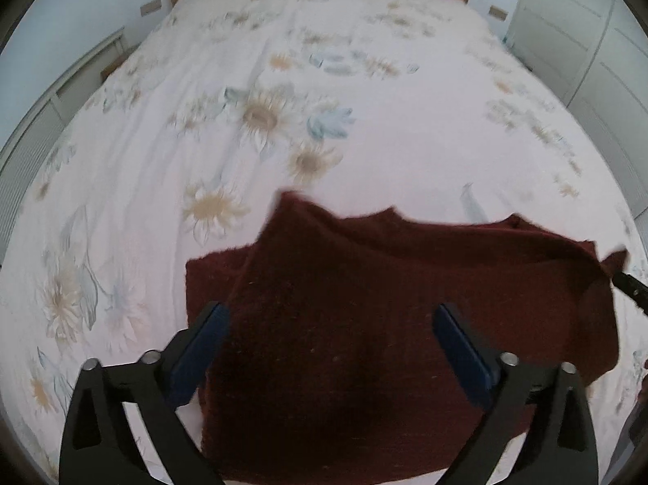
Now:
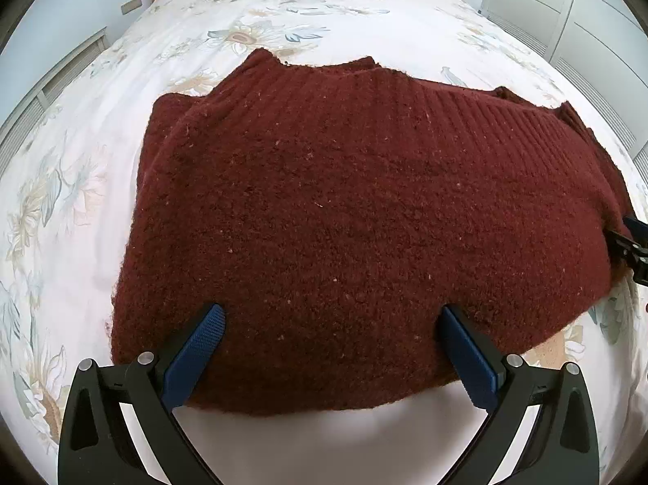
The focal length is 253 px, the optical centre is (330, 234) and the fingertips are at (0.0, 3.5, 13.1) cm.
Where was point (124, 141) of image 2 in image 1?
[156, 257]
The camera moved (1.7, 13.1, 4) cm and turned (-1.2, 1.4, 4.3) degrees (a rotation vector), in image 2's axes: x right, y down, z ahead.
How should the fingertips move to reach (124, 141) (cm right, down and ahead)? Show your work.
Match in image 1: (156, 257)
Lens distortion: too large to triangulate
Depth by eye ≈ 17.2 cm
Right of the camera ≈ -20.2 cm
Down from the camera ≈ -9.1 cm
Offset = (right, down, depth) - fingertips = (-20.2, -9.1, 17.2) - (0.0, 3.5, 13.1) = (-20.2, -12.6, 4.1) cm
If I closed now, would that point be between the fingertips? no
